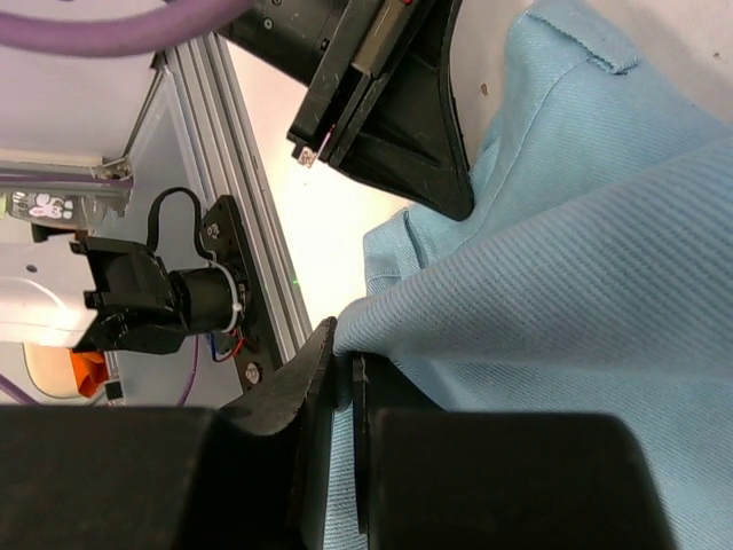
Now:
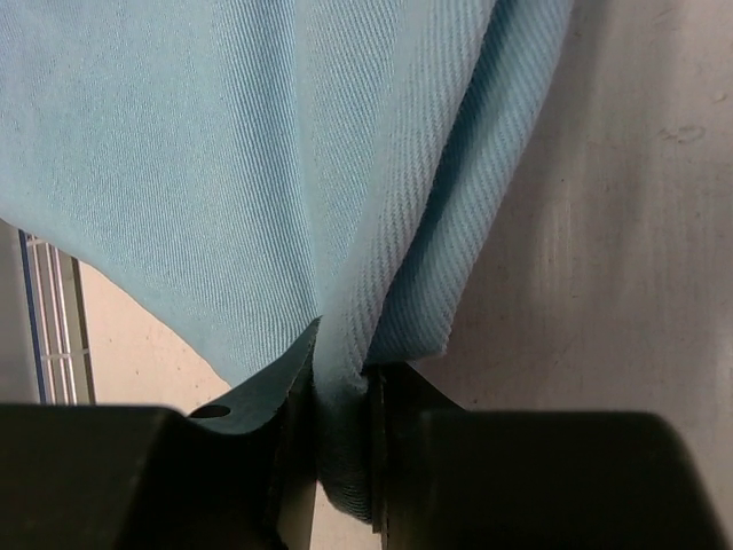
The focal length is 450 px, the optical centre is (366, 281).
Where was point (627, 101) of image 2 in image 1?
out of view
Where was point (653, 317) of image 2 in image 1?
out of view
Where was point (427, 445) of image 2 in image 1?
on the gripper
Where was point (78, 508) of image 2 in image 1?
on the gripper
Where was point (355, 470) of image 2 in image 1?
moved
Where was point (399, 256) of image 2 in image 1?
moved
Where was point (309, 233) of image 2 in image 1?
out of view
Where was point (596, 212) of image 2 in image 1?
out of view
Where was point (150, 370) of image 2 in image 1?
out of view
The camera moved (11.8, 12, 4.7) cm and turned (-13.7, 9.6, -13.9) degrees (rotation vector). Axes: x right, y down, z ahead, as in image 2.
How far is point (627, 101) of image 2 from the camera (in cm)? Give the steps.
Match in image 1: out of view, so can't triangulate
Depth by eye ≈ 10.4 cm
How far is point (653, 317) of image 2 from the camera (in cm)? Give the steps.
Match in image 1: out of view, so can't triangulate
Depth by eye ≈ 10.5 cm
